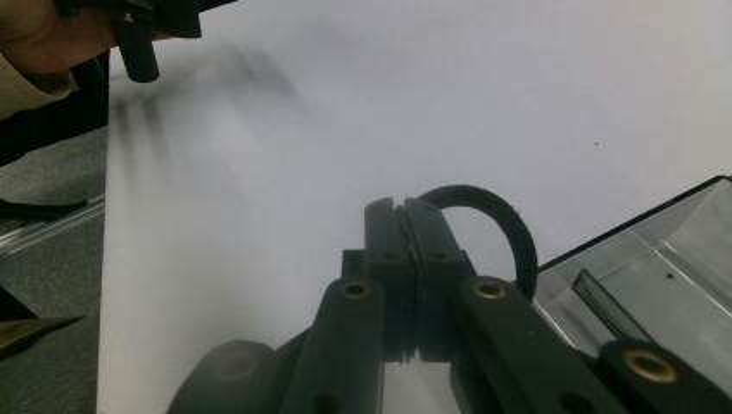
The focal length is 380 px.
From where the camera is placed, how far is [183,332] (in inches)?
7.24

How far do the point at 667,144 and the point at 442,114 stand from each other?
0.424ft

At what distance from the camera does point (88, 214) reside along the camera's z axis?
1.166 metres

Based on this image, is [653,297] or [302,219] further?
[302,219]

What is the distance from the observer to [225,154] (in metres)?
0.263

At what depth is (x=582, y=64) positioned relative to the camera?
0.266m

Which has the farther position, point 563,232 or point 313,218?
point 313,218

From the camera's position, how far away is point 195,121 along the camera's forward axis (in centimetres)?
29.4

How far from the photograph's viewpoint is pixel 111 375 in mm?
176

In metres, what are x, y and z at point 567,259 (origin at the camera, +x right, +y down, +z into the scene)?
(0.070, 0.018, 0.130)

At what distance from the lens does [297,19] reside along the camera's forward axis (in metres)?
0.379

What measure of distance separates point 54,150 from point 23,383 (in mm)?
1474

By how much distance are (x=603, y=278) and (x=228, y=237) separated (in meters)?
0.192

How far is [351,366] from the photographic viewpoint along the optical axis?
0.052 m

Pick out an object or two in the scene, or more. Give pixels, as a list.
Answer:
- black cord (496, 207)

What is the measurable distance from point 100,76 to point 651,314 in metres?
0.455

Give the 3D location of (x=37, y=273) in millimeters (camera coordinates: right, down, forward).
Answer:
(-928, 189, 1053)

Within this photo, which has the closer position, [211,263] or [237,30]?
[211,263]
